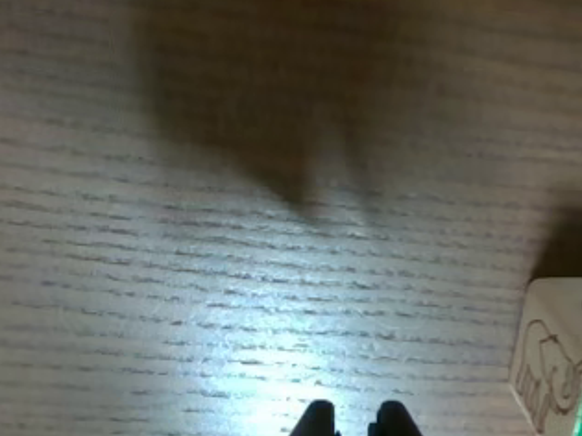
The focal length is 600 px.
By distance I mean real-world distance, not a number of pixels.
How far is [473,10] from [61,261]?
0.092m

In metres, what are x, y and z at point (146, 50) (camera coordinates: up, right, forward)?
(0.029, -0.025, 0.109)

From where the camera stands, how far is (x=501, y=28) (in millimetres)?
108

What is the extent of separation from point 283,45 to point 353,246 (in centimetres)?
4.2

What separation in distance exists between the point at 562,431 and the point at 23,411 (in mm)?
112

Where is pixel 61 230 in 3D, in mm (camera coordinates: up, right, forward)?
(-2, -44, 120)

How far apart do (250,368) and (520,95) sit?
80 millimetres

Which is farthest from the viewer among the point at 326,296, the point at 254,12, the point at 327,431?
the point at 326,296

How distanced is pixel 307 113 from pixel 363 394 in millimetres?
66

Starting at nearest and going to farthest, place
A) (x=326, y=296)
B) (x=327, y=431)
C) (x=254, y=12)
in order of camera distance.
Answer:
(x=327, y=431)
(x=254, y=12)
(x=326, y=296)

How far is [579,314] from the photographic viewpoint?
11.3cm

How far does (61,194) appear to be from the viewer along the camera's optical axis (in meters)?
0.118

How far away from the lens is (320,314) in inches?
5.06

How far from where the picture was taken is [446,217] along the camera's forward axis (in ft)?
0.397

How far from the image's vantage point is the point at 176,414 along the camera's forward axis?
0.137 metres

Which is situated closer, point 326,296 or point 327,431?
point 327,431

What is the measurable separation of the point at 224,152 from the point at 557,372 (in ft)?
0.254

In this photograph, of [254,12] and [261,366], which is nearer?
[254,12]

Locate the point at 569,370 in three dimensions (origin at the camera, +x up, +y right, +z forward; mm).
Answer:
(-29, 53, 108)

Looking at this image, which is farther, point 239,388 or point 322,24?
point 239,388

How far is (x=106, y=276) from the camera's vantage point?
12.4 cm

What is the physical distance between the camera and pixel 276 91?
11.2cm

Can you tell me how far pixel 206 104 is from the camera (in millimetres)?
112
